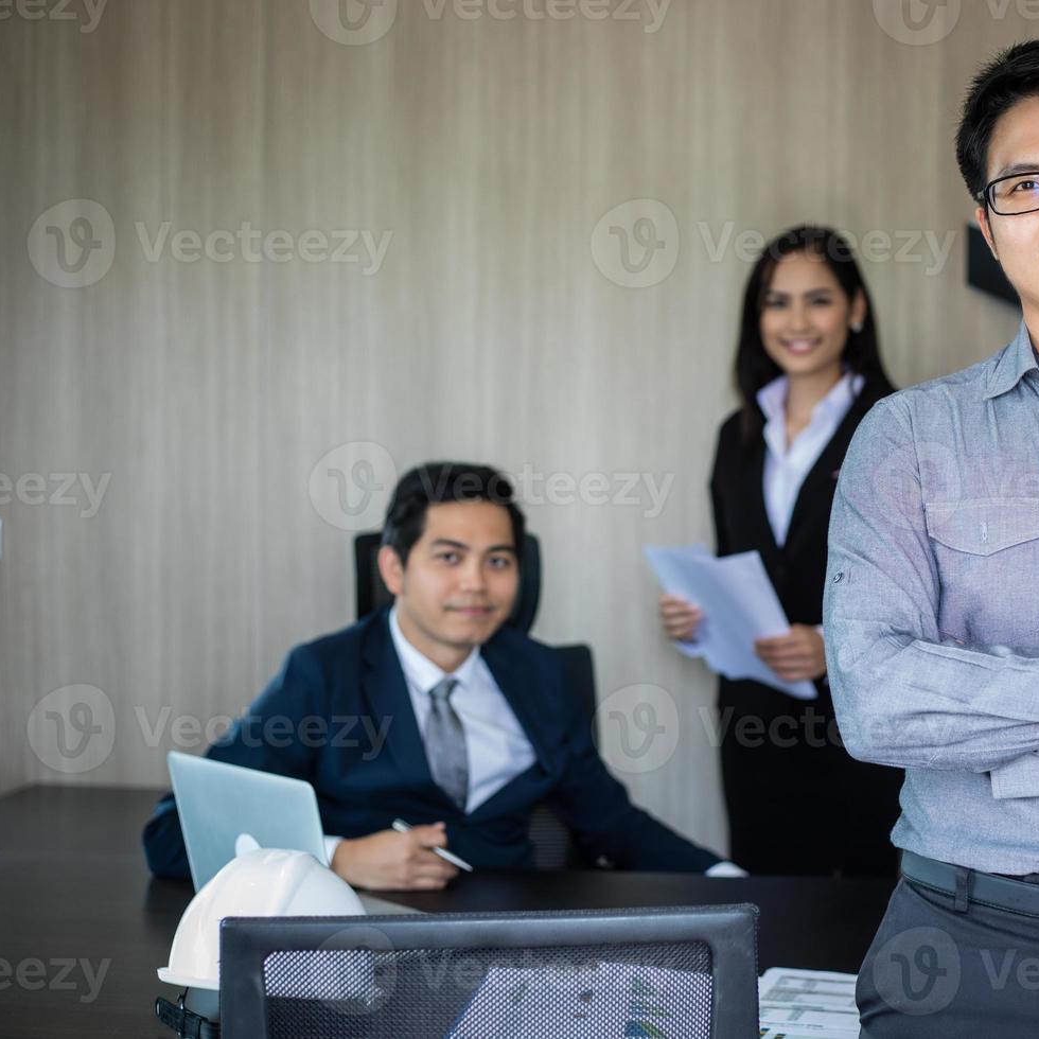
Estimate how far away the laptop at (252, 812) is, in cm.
181.4
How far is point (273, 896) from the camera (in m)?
1.334
